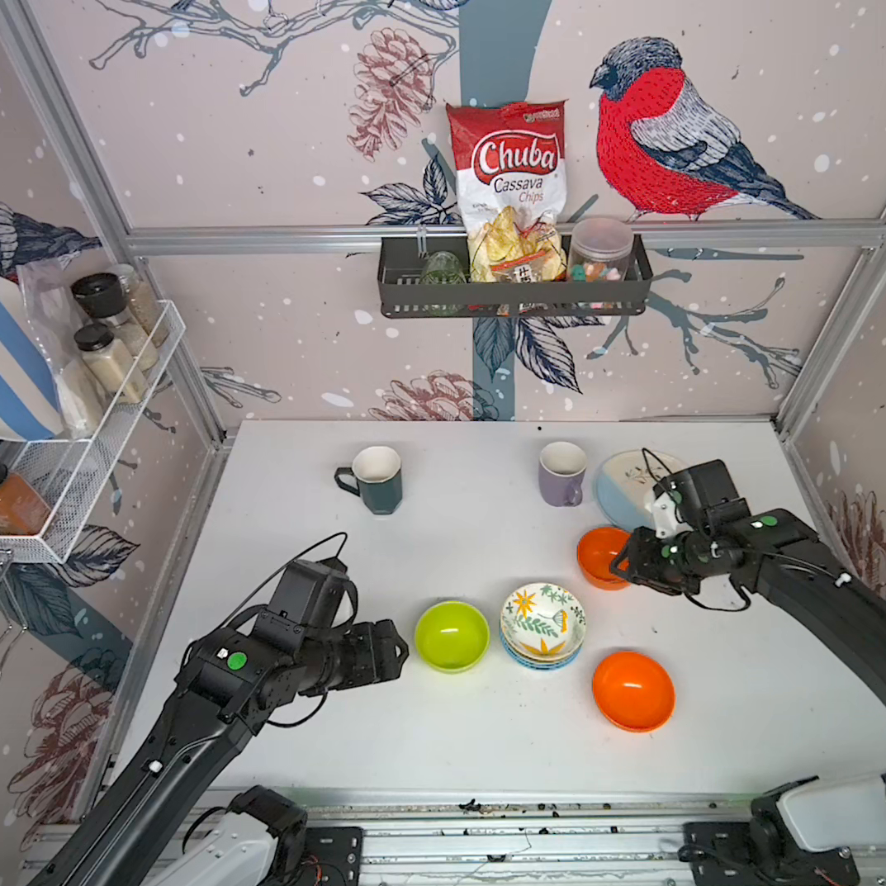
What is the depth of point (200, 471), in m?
1.227
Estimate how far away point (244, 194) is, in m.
0.913
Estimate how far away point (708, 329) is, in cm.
114.7
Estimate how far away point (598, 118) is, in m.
0.854
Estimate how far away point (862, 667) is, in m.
0.497
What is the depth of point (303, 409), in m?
1.240
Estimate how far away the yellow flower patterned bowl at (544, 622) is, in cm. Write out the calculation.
Actual span ~ 12.0 cm
Endpoints: (514, 592), (573, 651)
Span in the image = sqrt((573 - 514)**2 + (651 - 592)**2) = 83 px
Focal length ~ 600 px
Depth = focal length * actual span / span in the image = 600 * 12.0 / 83 = 86.7 cm
